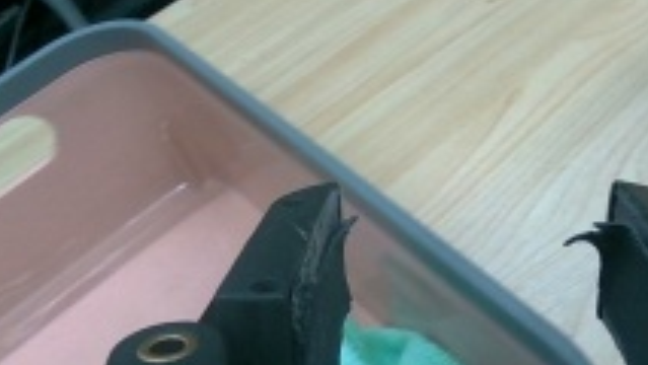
Does the point at <196, 241> lie beyond 5 in of the camera? Yes.
Depth-wise, which is further back, the point at <147, 138> or the point at <257, 77>? point at <257, 77>
Depth reading at the point at <250, 138>? Answer in inches. Digits only. 9.6
camera to the point at <454, 263> longer than camera to the point at <473, 117>? No.
How far is the point at <250, 138> located from the point at <454, 263>? Answer in inches. Digits only. 4.2
Please tell me the depth of the point at <31, 104> as seen from the camera. Answer in inches. Digits only. 11.4
Estimate the distance that separates the point at <31, 104> and the point at <257, 77>. Answer in inches. Digits only. 5.1
How far is the point at <473, 117> away from the point at <196, 241>? Answer in inches. Digits only. 5.6
